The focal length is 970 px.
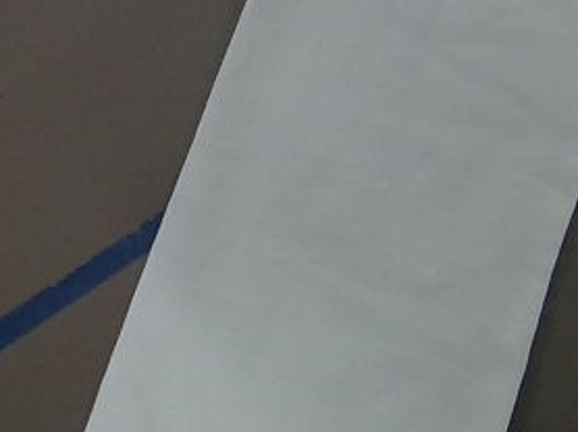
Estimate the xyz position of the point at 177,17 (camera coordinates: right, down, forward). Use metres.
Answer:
(-0.043, -0.076, 0.374)

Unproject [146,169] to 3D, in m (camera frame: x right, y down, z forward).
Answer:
(-0.051, -0.017, 0.345)

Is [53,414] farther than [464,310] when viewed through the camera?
No

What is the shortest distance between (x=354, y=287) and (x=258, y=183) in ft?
0.17

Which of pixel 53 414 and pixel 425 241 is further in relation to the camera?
pixel 425 241

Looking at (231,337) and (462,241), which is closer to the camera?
(231,337)

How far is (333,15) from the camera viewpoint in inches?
14.88

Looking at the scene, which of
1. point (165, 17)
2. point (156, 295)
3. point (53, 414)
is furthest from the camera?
point (165, 17)

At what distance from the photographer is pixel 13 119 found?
34.8 centimetres

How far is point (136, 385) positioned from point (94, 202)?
69mm

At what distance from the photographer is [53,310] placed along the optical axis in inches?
12.55

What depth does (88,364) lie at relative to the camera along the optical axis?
0.31 meters

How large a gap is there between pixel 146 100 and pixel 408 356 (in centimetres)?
13.2

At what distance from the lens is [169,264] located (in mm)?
329

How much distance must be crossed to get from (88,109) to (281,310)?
105 mm

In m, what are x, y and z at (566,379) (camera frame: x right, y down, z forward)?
(0.090, 0.054, 0.327)

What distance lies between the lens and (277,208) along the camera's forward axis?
342 mm

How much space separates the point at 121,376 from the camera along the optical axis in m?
0.31

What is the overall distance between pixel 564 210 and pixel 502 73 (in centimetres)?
5.8

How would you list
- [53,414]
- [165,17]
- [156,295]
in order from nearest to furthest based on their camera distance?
[53,414], [156,295], [165,17]

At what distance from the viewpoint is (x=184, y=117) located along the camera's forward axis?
355mm

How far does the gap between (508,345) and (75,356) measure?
143 millimetres

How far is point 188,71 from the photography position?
364 millimetres
